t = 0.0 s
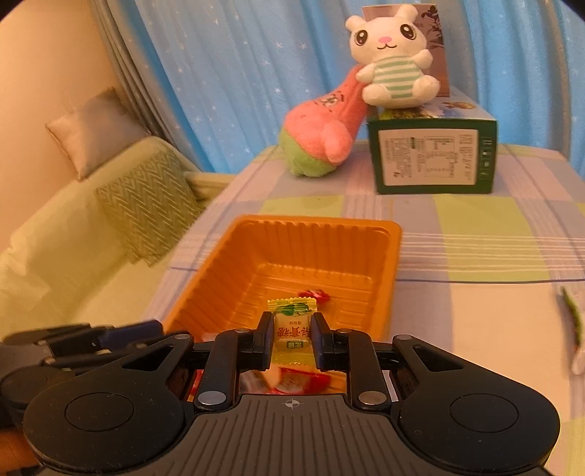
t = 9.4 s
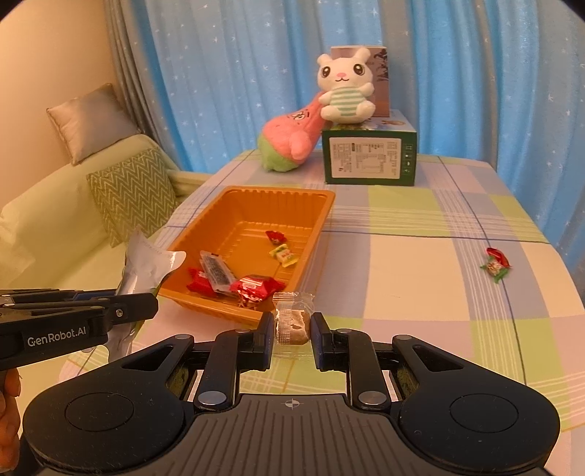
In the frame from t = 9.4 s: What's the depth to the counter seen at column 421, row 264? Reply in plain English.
Looking through the camera, the counter seen at column 421, row 264 is about 39 centimetres away.
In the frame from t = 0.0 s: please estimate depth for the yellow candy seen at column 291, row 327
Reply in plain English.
The yellow candy seen at column 291, row 327 lies at roughly 14 centimetres from the camera.
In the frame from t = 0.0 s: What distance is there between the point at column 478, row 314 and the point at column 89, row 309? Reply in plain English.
A string stretched from the point at column 478, row 314 to the point at column 89, row 309 would measure 135 centimetres.
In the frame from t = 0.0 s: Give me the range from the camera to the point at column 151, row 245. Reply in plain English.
The camera is separated from the point at column 151, row 245 by 105 centimetres.
